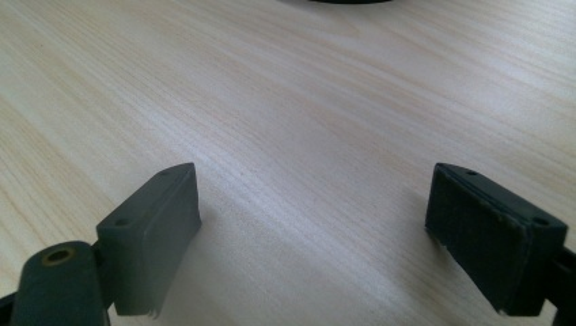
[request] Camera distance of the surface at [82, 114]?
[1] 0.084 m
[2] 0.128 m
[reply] 2
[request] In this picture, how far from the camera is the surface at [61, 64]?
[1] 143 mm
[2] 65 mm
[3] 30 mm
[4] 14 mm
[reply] 1
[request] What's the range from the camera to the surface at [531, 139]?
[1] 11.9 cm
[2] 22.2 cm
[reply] 1
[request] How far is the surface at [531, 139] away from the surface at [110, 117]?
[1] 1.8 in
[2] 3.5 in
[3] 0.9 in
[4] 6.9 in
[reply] 4
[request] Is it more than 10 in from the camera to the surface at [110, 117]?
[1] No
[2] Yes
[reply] 1
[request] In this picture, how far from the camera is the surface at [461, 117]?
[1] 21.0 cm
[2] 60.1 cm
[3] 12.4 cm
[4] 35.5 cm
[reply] 3
